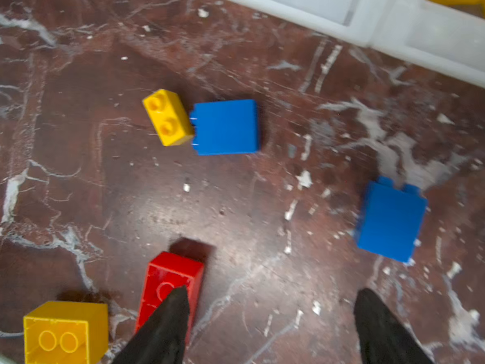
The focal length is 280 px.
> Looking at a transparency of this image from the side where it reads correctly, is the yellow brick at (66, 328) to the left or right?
Left
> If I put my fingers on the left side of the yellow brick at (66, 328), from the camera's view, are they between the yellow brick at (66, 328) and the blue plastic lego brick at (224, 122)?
No
